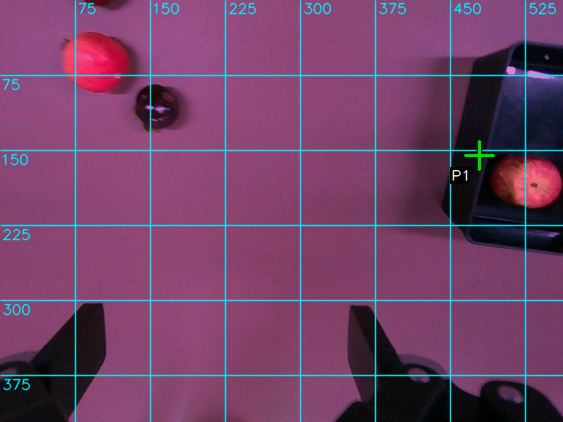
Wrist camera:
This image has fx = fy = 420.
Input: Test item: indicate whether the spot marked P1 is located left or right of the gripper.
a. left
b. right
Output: b.
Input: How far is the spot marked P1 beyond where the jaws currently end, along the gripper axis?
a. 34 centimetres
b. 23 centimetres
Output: a.
